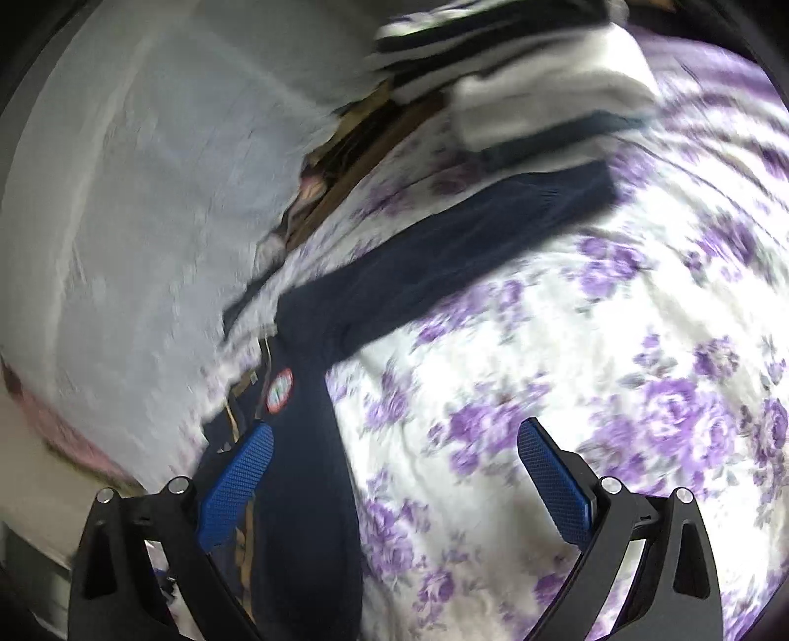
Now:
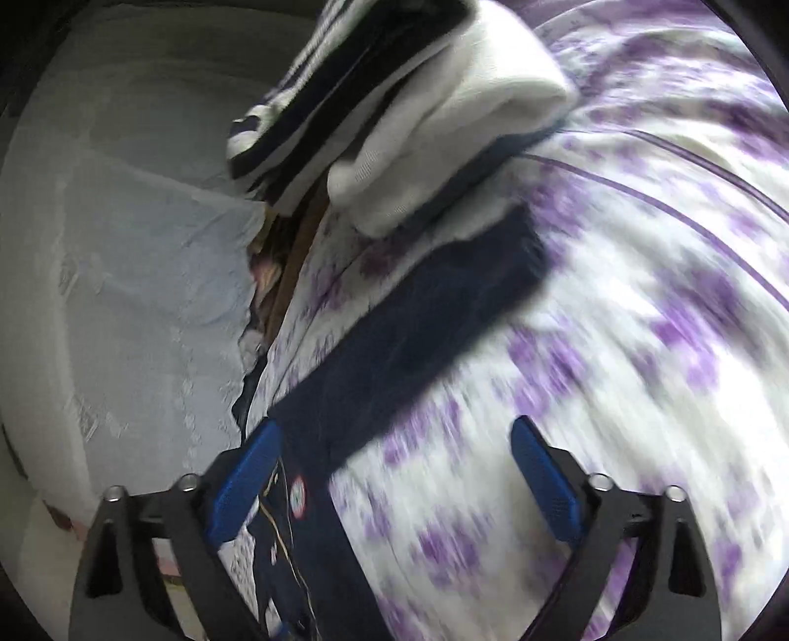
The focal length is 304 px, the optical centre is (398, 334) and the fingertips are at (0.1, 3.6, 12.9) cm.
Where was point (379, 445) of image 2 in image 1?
[413, 329]
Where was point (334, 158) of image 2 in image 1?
[468, 72]
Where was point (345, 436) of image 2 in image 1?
[372, 319]
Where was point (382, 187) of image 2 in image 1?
[496, 111]
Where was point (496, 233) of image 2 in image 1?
[577, 173]
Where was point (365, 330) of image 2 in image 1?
[424, 230]
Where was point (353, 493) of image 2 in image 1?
[359, 380]
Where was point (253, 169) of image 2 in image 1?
[399, 51]
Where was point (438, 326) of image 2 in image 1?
[507, 225]
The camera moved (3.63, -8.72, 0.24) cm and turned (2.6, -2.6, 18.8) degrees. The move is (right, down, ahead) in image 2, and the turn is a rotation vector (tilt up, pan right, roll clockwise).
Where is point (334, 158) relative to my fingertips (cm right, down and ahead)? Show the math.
Match in image 1: (468, 72)
Lens distortion: too large to triangulate
Depth by eye ≈ 15.9 cm
Right of the camera ≈ -3.9 cm
Down from the camera ≈ -10.7 cm
From the fingertips = (right, down, depth) - fingertips = (-3.9, -10.7, 15.9) - (0.1, 3.6, 12.9) = (-4.0, -14.3, 3.0) cm
Would closing now pinch that exact spot? no
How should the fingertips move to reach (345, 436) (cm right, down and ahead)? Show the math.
Match in image 1: (372, 319)
Lens distortion: small
Without the rotation = (372, 319) rotated by (-2.6, 2.6, -18.8) degrees = (384, 339)
Shift in y = 339 - 436 = -97 px
Pixels from centre = 339 - 334 = 5 px
Depth = (focal length × move down - pixels from centre × move ahead) / shift = (304 × (-8.72) - 5 × 0.24) / (-97) = (-2650.88 - 1.2) / (-97) = -2652.08 / (-97) = 27.3 cm
Right of the camera ≈ -5.0 cm
Down from the camera ≈ 9.6 cm
From the fingertips = (right, down, depth) - fingertips = (-5.0, 9.6, 27.3) - (0.1, 3.6, 12.9) = (-5.1, 6.0, 14.4) cm
Would closing now pinch that exact spot? no
